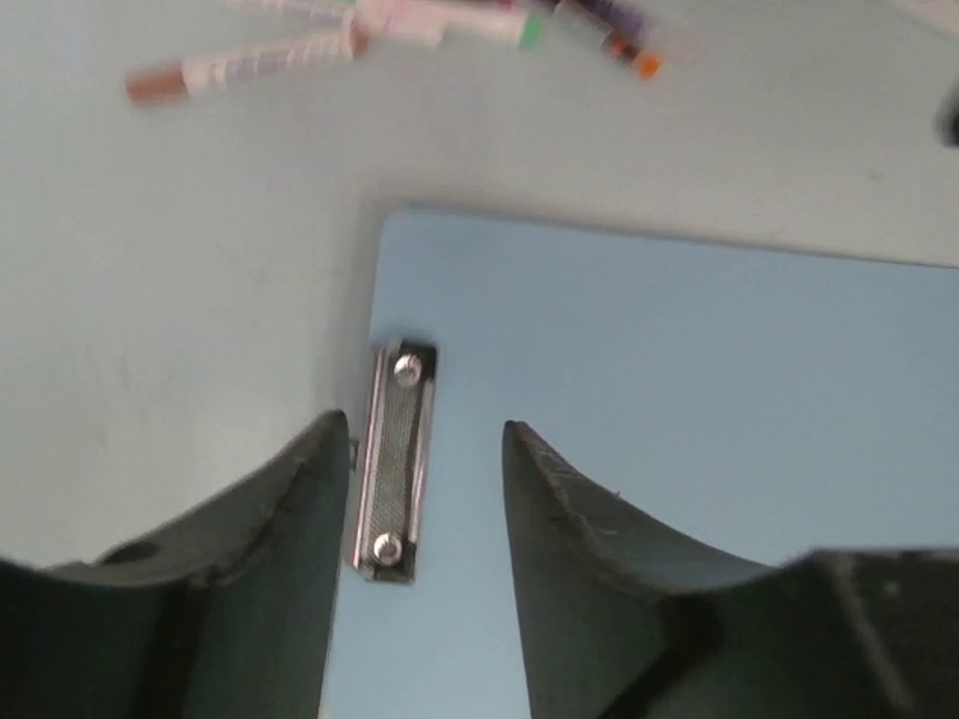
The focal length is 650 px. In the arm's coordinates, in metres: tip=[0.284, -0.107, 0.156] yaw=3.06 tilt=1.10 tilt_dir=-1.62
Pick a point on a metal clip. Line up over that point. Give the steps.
Metal clip: pixel (399, 413)
Where the gripper would land: (446, 467)
Gap right in the picture ≈ -0.019 m
Gap up in the picture ≈ 0.022 m
Picture right, in the arm's axes = (cos(yaw), sin(yaw)) = (cos(3.06), sin(3.06)) = (-0.997, 0.082)
Picture up, in the arm's axes = (-sin(yaw), cos(yaw)) = (-0.082, -0.997)
Move = gap right · picture right + gap up · picture up = -0.019 · (-0.997, 0.082) + 0.022 · (-0.082, -0.997) = (0.017, -0.023) m
New position = tip + move = (0.284, -0.107) + (0.017, -0.023) = (0.301, -0.130) m
Distance to move = √(0.017² + (-0.023)²) = 0.029 m
Lined up before the move (within 0.02 m)? 0.029 ≥ 0.02, so no
